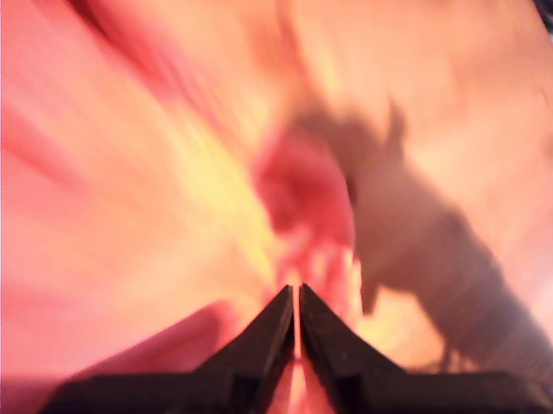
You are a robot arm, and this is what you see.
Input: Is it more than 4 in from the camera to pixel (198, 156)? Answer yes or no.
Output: yes
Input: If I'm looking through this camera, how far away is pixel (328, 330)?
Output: approx. 3.8 in
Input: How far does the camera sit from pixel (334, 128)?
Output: approx. 9.7 in
